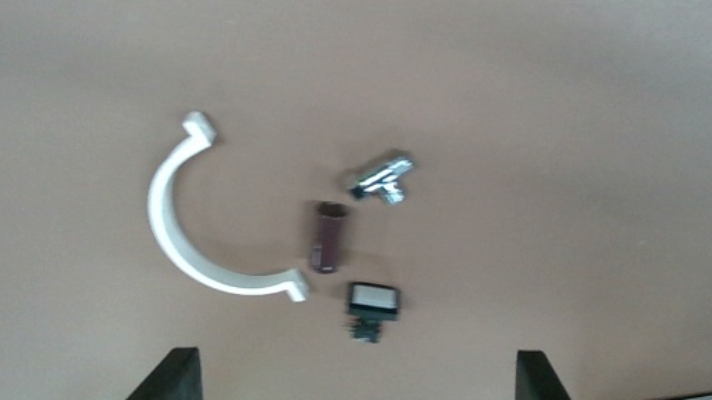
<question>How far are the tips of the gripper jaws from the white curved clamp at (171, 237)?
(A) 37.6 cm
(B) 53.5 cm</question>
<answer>A</answer>
